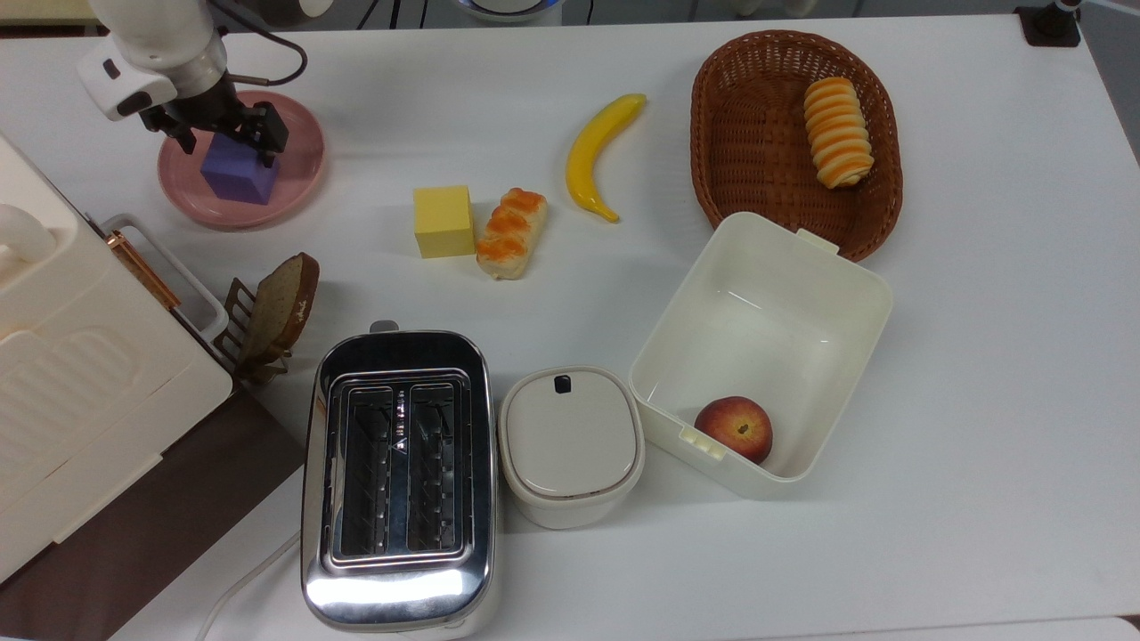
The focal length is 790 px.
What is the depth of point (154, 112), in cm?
85.8
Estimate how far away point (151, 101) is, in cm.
74.4
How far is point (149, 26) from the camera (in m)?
0.664
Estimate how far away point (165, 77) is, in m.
0.727
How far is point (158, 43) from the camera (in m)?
0.689
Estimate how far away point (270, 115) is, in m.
0.847
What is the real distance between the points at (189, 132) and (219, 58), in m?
0.189
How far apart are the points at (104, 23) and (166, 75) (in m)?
0.067
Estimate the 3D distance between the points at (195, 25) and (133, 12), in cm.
6.5
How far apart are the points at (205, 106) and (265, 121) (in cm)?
6.5
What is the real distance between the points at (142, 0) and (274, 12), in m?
0.101
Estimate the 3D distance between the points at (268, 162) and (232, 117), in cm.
9.2
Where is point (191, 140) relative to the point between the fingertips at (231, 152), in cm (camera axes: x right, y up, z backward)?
-4.2, 1.3, 0.9
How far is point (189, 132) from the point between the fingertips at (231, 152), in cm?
4.8
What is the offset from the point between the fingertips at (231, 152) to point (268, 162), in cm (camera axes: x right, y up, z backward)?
4.8, -1.4, 1.1
